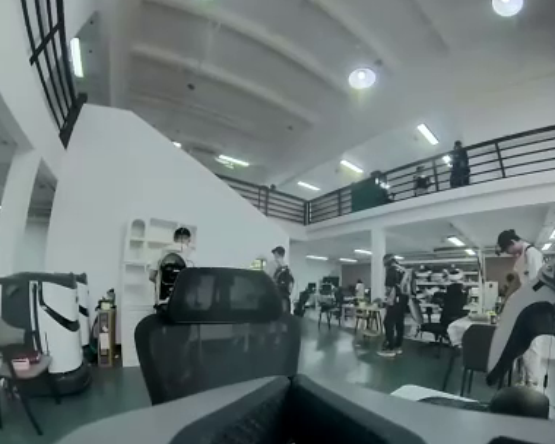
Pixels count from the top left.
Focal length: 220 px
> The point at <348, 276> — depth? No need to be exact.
about 968 cm
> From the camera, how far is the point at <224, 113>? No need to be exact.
about 739 cm
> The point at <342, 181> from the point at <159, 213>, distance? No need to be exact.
about 851 cm
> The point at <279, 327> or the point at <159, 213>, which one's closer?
the point at <279, 327>
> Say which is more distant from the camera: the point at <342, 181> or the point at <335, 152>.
the point at <342, 181>
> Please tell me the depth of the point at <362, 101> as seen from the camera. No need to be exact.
about 640 cm
